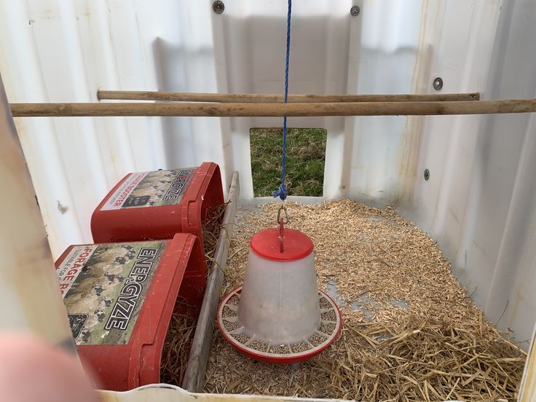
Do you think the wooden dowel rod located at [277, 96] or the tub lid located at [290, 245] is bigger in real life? wooden dowel rod
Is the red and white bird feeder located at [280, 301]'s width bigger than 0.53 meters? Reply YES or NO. NO.
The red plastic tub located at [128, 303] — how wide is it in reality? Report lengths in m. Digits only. 0.34
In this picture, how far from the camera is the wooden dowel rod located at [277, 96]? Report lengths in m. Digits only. 1.66
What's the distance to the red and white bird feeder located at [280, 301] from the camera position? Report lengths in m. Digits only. 1.37
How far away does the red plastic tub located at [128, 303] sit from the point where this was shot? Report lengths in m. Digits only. 1.26
